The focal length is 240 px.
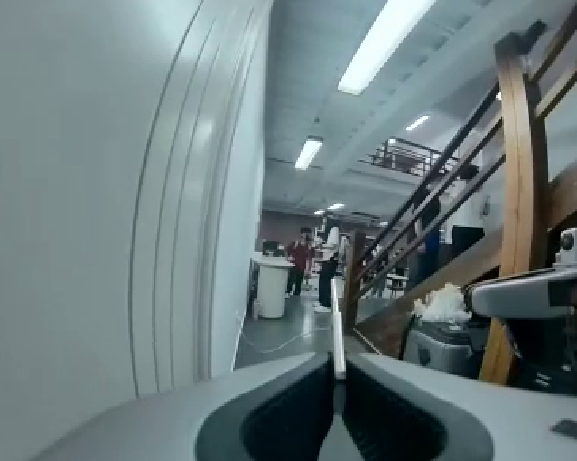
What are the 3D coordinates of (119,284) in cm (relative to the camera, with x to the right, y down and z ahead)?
(-21.4, 6.5, 27.5)

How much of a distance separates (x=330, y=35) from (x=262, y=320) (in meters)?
3.089

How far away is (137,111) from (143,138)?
0.039m

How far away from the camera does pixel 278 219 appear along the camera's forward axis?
463.0 cm

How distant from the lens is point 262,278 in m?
3.220

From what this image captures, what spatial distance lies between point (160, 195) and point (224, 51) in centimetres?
40.0

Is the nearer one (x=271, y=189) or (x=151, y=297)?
(x=151, y=297)

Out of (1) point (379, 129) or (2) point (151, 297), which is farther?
(1) point (379, 129)

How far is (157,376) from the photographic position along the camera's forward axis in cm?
37.4

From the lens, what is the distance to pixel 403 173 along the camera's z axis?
4.111 m

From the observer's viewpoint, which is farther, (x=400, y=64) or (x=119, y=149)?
(x=400, y=64)

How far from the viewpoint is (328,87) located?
2.038 meters

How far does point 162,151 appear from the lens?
34.9 centimetres

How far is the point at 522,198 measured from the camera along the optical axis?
0.732 meters

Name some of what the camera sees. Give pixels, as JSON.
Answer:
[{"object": "key", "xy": [338, 344]}]

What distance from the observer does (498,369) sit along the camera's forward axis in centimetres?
70.9

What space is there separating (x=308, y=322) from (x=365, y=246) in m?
1.330

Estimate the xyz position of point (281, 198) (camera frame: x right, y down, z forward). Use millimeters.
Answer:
(-135, -576, 4344)
